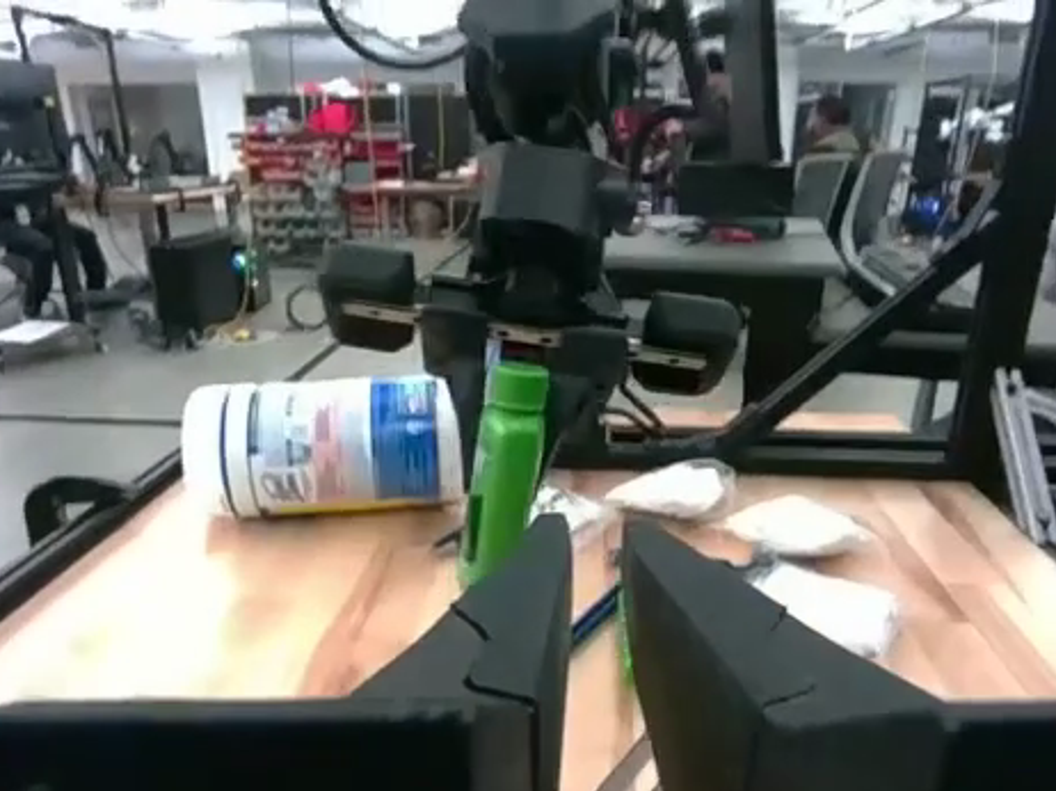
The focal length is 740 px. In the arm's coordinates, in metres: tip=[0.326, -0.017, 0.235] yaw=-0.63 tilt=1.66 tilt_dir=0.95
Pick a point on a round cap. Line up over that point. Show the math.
Round cap: pixel (520, 378)
Spot straight below the gripper: below the image
Gap right in the image ≈ -0.015 m
Gap up in the image ≈ 0.181 m
Image right, in the arm's axes = (cos(yaw), sin(yaw)) = (cos(-0.63), sin(-0.63)) = (0.808, -0.589)
Image up, in the arm's axes = (-sin(yaw), cos(yaw)) = (0.589, 0.808)
Move = gap right × image right + gap up × image up = -0.015 × (0.808, -0.589) + 0.181 × (0.589, 0.808) = (0.094, 0.155) m
Target = tip + move = (0.326, -0.017) + (0.094, 0.155) = (0.420, 0.138) m
Distance to move = √(0.094² + 0.155²) = 0.181 m
Lined up before moving (within 0.02 m)? 0.181 ≥ 0.02, so no
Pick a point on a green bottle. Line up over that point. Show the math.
Green bottle: pixel (510, 426)
Spot straight below the gripper: below the image
Gap right in the image ≈ -0.018 m
Gap up in the image ≈ 0.175 m
Image right, in the arm's axes = (cos(yaw), sin(yaw)) = (cos(-0.63), sin(-0.63)) = (0.808, -0.589)
Image up, in the arm's axes = (-sin(yaw), cos(yaw)) = (0.589, 0.808)
Move = gap right × image right + gap up × image up = -0.018 × (0.808, -0.589) + 0.175 × (0.589, 0.808) = (0.089, 0.152) m
Target = tip + move = (0.326, -0.017) + (0.089, 0.152) = (0.415, 0.135) m
Distance to move = √(0.089² + 0.152²) = 0.176 m
Lined up before moving (within 0.02 m)? 0.176 ≥ 0.02, so no
